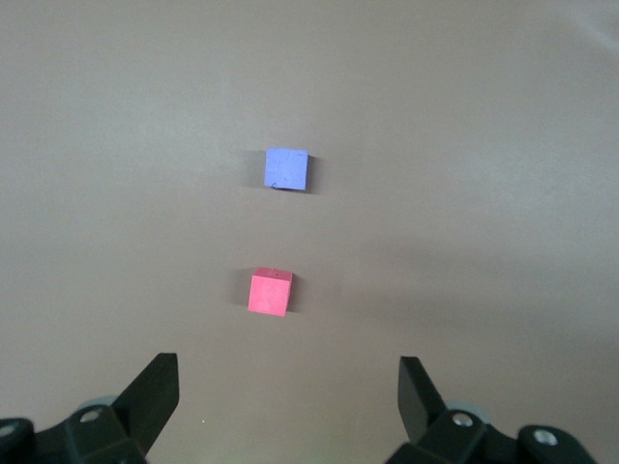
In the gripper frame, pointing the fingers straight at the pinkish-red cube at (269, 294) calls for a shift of 0.058 m left and 0.066 m down.
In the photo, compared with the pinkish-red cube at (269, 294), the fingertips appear lower.
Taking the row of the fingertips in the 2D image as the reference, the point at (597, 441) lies below it.
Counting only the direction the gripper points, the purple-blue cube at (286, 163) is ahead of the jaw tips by 0.413 m.
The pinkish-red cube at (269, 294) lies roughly 0.429 m from the fingertips.
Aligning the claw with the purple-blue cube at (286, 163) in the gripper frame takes 0.029 m left and 0.135 m up.
